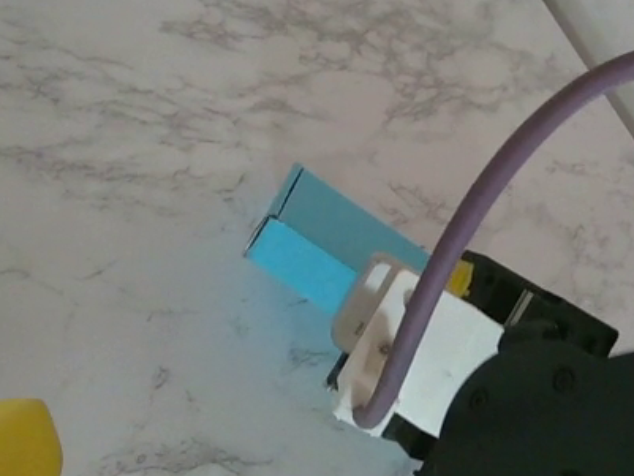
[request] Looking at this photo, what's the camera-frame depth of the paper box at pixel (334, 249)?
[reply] 40.8 cm
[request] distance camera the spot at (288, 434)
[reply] 36.7 cm
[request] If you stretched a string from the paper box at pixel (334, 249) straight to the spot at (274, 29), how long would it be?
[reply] 23.5 cm
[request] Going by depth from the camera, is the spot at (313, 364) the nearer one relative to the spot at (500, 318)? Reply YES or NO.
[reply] NO
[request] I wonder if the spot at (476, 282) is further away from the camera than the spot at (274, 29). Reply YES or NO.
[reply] NO
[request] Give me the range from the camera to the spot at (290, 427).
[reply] 36.9 cm
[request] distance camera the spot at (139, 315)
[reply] 36.4 cm
